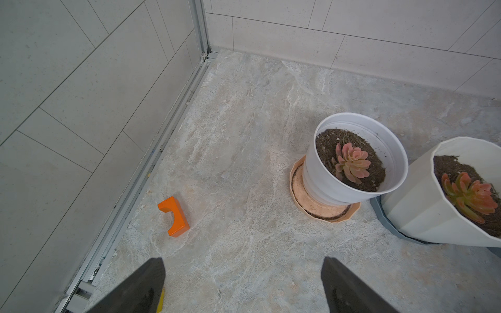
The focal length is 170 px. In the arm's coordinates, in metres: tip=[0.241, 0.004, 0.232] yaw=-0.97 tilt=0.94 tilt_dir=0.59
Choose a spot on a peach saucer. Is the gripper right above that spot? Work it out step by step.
Peach saucer: at (311, 207)
Going straight down, the gripper lands at: (242, 261)
Offset right in the picture ~ 0.133 m
Offset up in the picture ~ 0.085 m
Picture right, in the arm's axes = (cos(yaw), sin(yaw)) = (cos(-0.97), sin(-0.97)) = (0.565, -0.825)
Picture up, in the arm's axes = (-sin(yaw), cos(yaw)) = (0.825, 0.565)
Move = offset right * picture right + offset up * picture up = 0.133 * (0.565, -0.825) + 0.085 * (0.825, 0.565) = (0.145, -0.062) m
Target = tip + move = (0.241, 0.004) + (0.145, -0.062) = (0.386, -0.058) m
Distance to move = sqrt(0.145**2 + (-0.062)**2) = 0.158 m
Lined up (within 0.02 m)? 0.158 >= 0.02, so no
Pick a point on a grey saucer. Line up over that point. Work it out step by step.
Grey saucer: at (385, 219)
Going straight down, the gripper lands at: (242, 261)
Offset right in the picture ~ 0.256 m
Offset up in the picture ~ 0.061 m
Picture right, in the arm's axes = (cos(yaw), sin(yaw)) = (cos(-0.97), sin(-0.97)) = (0.565, -0.825)
Picture up, in the arm's axes = (-sin(yaw), cos(yaw)) = (0.825, 0.565)
Move = offset right * picture right + offset up * picture up = 0.256 * (0.565, -0.825) + 0.061 * (0.825, 0.565) = (0.195, -0.177) m
Target = tip + move = (0.241, 0.004) + (0.195, -0.177) = (0.436, -0.173) m
Distance to move = sqrt(0.195**2 + (-0.177)**2) = 0.263 m
Already lined up (within 0.02 m)? 0.263 >= 0.02, so no
